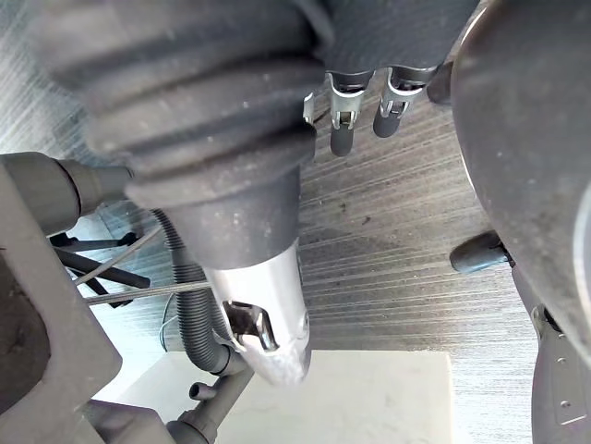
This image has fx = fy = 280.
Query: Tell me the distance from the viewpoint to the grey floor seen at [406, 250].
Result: ~655 millimeters
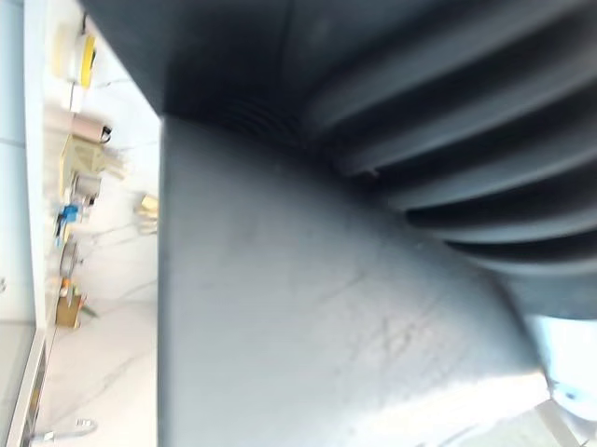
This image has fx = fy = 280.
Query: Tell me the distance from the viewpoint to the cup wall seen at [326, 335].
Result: ~69 millimeters
